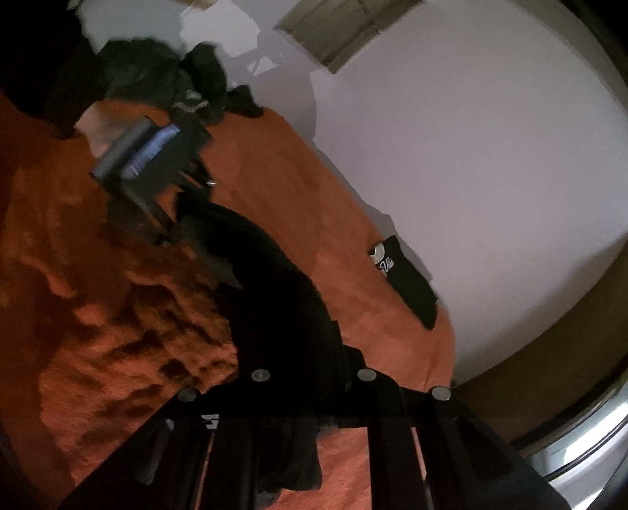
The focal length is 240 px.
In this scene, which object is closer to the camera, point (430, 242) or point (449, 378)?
point (449, 378)

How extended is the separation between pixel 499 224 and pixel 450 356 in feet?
2.437

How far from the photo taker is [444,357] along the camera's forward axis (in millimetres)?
585

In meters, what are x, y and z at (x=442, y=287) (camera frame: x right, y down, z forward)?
(0.670, 0.113, 1.127)

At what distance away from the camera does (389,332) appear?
0.475m

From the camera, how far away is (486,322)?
105.0 cm

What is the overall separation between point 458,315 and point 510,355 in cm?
49.1

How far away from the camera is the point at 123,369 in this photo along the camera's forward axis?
6.03 inches

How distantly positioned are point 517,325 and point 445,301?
502mm

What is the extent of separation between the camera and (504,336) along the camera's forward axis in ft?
3.316

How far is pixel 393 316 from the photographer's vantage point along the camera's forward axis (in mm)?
508

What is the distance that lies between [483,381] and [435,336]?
2.887ft

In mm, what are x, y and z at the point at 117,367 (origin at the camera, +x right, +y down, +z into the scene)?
(-177, 91, 150)

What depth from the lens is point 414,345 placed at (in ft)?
1.685

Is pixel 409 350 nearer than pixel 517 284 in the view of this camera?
Yes

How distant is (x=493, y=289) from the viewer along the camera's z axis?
100.8 centimetres

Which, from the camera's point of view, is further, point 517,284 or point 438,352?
point 517,284
